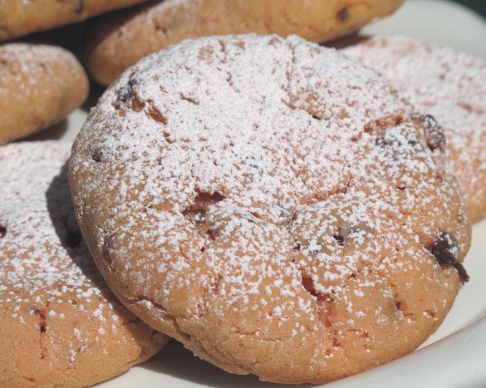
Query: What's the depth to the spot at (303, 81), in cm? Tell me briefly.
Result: From the lens, the spot at (303, 81) is about 16.9 centimetres away.
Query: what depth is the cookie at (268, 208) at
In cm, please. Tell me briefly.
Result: From the lens, the cookie at (268, 208) is about 15.5 centimetres away.
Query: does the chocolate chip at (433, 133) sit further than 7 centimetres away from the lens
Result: yep
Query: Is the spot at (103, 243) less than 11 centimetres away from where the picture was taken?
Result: nope
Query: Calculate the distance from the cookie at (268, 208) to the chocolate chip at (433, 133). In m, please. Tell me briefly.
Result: The distance of the cookie at (268, 208) from the chocolate chip at (433, 133) is about 0.036 metres.
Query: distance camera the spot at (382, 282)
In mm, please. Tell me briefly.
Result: The spot at (382, 282) sits 151 millimetres from the camera.
